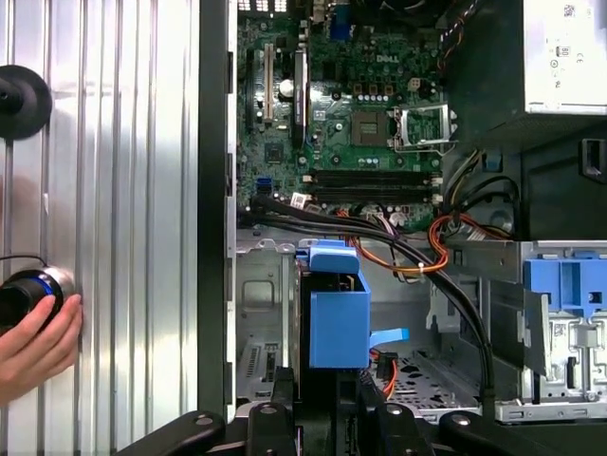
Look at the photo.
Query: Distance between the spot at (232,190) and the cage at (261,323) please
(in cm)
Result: 21.2
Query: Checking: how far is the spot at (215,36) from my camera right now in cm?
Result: 27.0
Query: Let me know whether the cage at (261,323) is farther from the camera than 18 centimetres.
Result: yes
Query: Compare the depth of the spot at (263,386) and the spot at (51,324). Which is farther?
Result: spot at (51,324)
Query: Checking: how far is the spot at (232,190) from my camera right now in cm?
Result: 27.5
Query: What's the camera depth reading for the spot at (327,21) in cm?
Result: 42.8
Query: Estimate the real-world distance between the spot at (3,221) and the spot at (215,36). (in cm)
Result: 34.1
